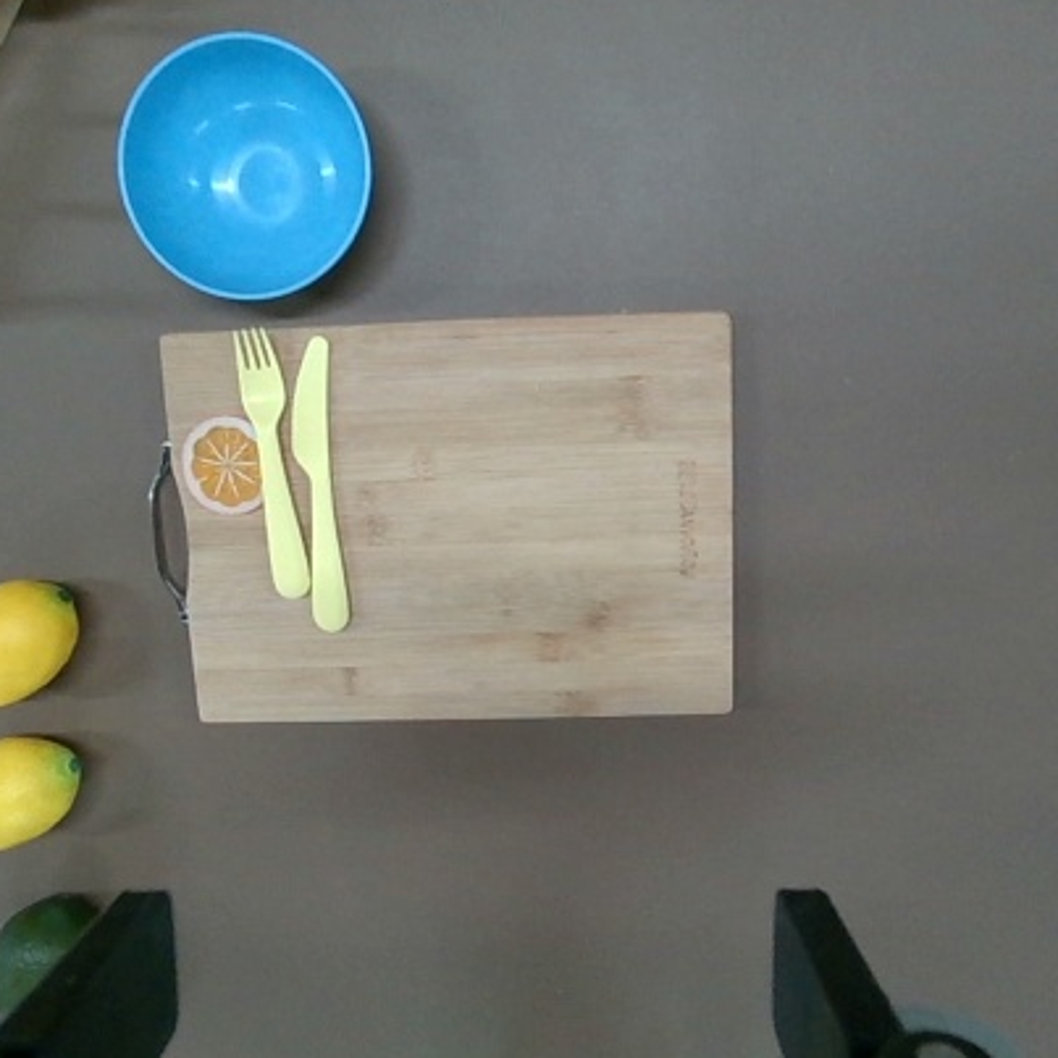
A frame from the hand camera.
The green fruit at <40, 930> doesn't move. Which way, right or left, does the orange at <221, 450> need to travel in the image to reach it?
[A] right [B] left
Answer: B
Looking at the gripper camera image, is the orange at <221, 450> narrower than 0.1 m?
[A] Yes [B] No
Answer: A
To get to the orange at <221, 450>, what vertical direction in the photo does the green fruit at <40, 930> need to move in?
[A] up [B] down
Answer: A
